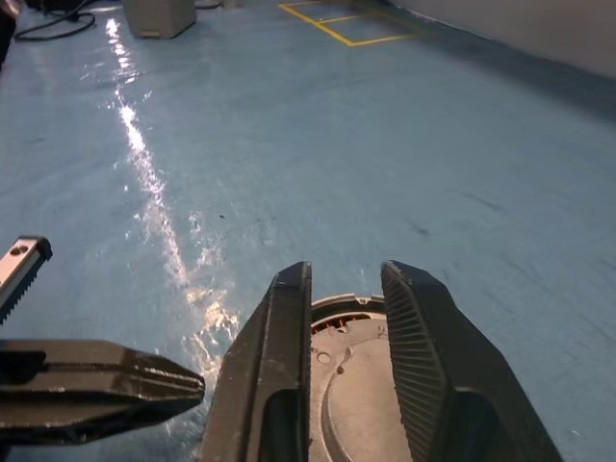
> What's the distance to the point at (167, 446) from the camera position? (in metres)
roughly 0.170 metres
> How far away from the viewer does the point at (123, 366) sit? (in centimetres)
roughly 12.5 centimetres
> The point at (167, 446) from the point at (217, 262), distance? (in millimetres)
roughly 118 millimetres
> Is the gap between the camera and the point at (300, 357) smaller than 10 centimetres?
yes
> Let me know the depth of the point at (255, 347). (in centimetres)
roughly 6.8 centimetres
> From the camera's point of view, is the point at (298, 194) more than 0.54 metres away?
no
